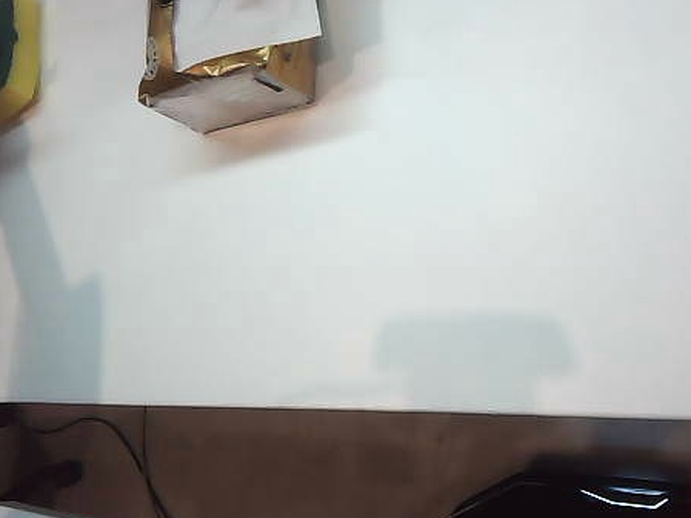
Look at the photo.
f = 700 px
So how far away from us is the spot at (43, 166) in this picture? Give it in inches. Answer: I'd say 23.5in.
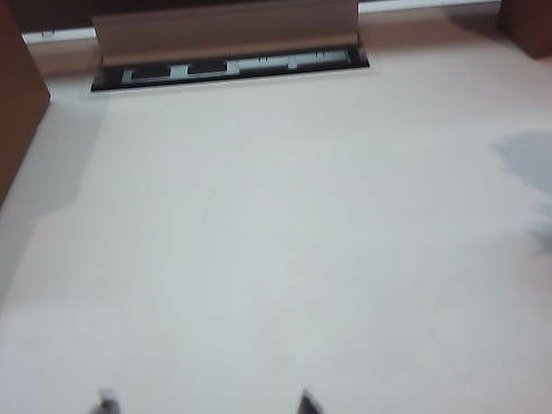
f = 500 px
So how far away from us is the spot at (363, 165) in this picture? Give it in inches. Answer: I'd say 21.6in.
